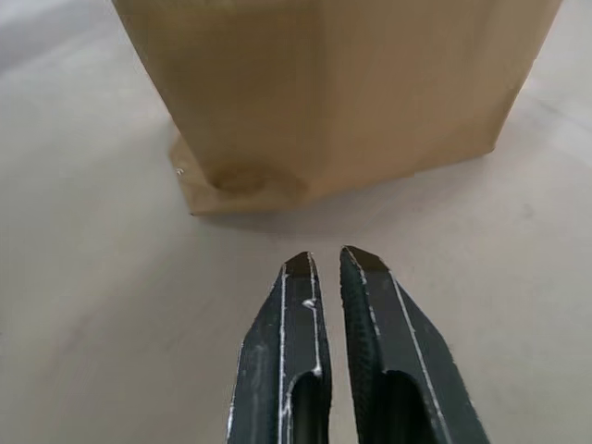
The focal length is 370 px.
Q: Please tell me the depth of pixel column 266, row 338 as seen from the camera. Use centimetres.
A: ~6.4 centimetres
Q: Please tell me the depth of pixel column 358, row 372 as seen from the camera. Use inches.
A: ~2.7 inches
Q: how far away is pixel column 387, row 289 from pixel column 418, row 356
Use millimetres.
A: ~15 millimetres
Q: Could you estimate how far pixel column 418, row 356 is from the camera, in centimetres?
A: ~6.1 centimetres
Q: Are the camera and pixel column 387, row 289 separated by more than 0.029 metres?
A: Yes
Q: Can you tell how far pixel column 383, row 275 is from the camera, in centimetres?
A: ~7.7 centimetres
